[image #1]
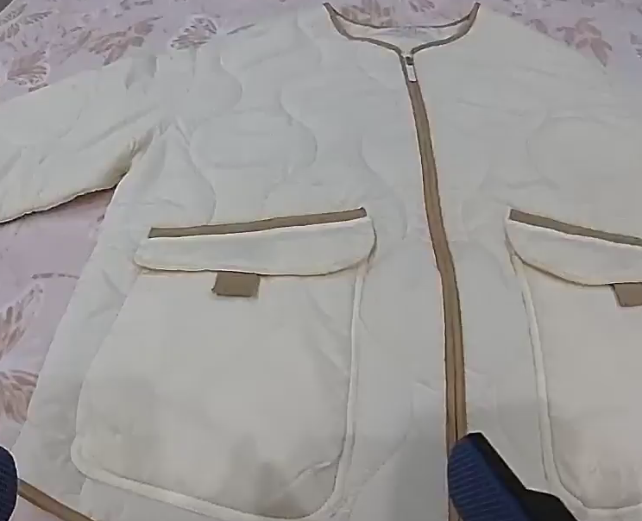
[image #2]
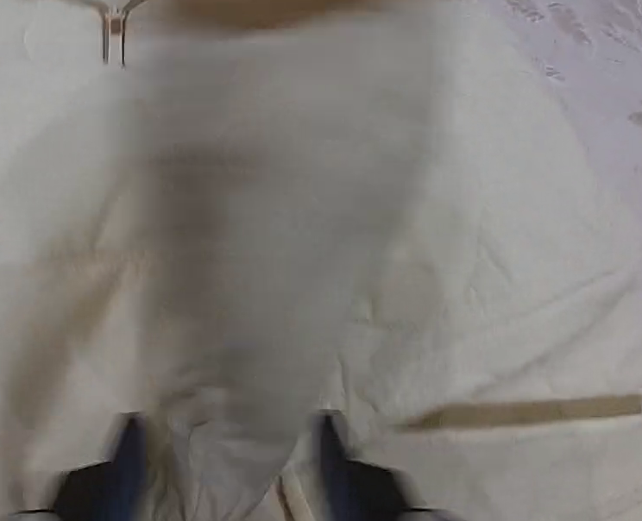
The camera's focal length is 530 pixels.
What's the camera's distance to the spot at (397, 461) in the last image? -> It's about 17 cm away.
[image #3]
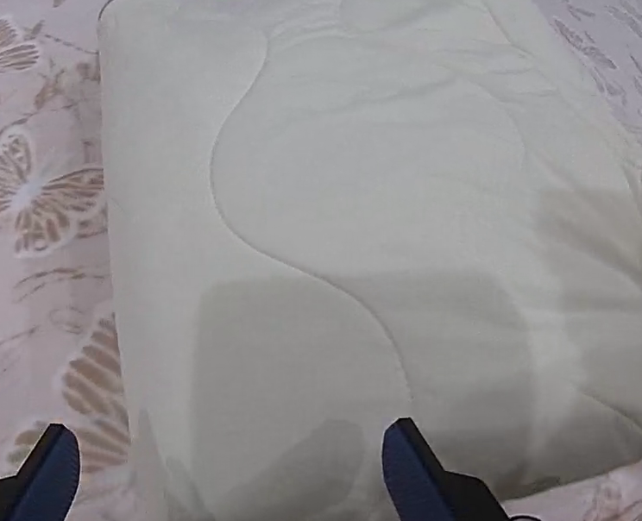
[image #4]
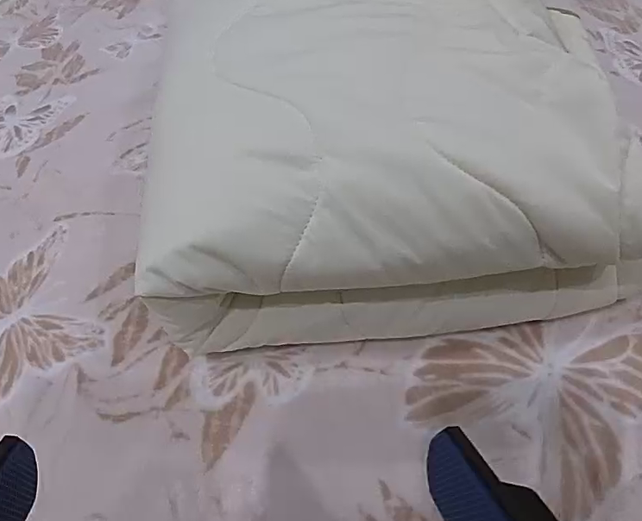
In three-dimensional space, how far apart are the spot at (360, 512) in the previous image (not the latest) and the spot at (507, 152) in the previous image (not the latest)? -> ~13 cm
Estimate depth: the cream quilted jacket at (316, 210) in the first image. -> Its depth is about 39 cm.
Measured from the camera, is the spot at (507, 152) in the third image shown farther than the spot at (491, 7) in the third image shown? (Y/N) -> N
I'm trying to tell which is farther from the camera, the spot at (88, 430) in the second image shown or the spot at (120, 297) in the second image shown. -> I think the spot at (120, 297) in the second image shown.
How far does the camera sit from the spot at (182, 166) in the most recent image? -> About 22 cm.
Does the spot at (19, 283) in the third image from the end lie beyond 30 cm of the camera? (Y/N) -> N
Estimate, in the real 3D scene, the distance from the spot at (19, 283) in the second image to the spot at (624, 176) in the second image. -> Close to 39 cm.
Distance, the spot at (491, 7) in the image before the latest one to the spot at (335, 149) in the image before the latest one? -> roughly 13 cm
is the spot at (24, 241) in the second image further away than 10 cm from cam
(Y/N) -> Y
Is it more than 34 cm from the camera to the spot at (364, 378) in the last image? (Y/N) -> N
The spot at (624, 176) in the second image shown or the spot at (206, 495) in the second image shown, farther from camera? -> The spot at (624, 176) in the second image shown is further away.
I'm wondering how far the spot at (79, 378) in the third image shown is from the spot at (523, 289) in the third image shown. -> That's roughly 21 cm.
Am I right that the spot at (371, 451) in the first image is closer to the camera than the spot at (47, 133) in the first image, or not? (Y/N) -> Y
